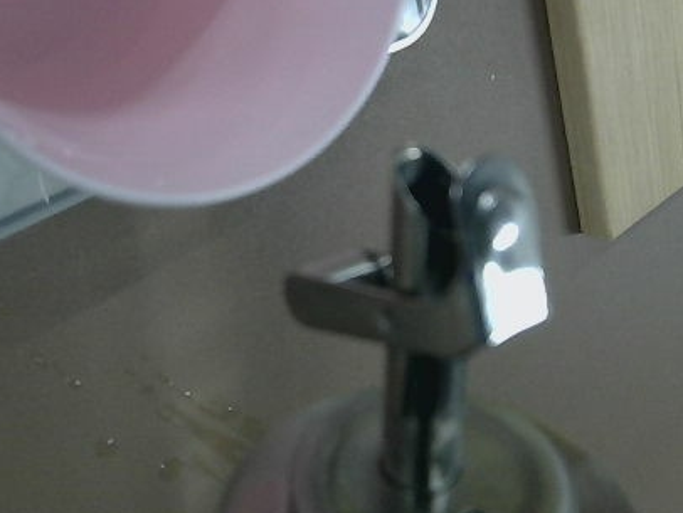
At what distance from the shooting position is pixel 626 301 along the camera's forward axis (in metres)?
0.414

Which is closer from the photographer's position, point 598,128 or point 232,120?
point 232,120

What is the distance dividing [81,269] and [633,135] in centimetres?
25.1

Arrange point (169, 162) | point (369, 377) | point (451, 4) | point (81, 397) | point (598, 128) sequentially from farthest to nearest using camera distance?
point (598, 128), point (369, 377), point (451, 4), point (81, 397), point (169, 162)

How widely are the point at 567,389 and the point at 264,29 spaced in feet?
1.012

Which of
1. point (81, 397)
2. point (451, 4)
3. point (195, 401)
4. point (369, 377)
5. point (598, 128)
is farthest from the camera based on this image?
point (598, 128)

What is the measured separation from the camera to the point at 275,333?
28.1cm

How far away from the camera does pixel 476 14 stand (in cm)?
30.1

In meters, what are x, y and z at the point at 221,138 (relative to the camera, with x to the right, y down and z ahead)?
(-0.020, -0.020, 0.128)

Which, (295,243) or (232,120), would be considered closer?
(232,120)

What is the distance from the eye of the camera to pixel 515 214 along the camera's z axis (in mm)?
122

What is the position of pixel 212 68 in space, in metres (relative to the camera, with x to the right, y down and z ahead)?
(-0.025, -0.036, 0.148)

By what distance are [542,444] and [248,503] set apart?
0.208ft

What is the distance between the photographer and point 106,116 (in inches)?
5.63

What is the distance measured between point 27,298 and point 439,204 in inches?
5.80

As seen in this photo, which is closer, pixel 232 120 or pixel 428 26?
pixel 232 120

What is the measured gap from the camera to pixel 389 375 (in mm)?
144

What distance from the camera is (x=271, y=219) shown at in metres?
0.268

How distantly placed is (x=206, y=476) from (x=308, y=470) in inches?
5.05

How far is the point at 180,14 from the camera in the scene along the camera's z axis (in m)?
0.161

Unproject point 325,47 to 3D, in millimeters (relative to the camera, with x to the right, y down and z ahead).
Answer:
(-3, -36, 131)

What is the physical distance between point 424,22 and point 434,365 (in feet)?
0.514

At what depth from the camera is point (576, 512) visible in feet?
0.535
